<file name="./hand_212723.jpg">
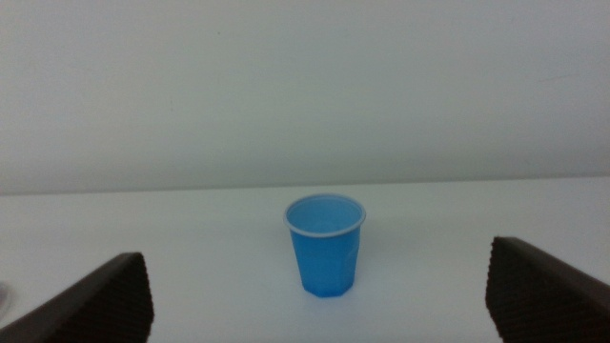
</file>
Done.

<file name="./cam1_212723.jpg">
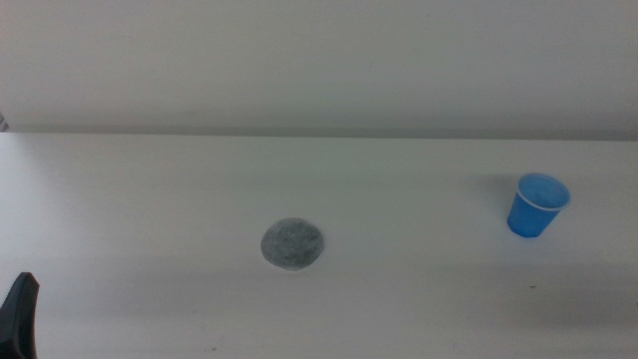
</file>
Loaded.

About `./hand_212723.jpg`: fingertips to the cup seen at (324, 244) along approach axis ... 8.0 inches
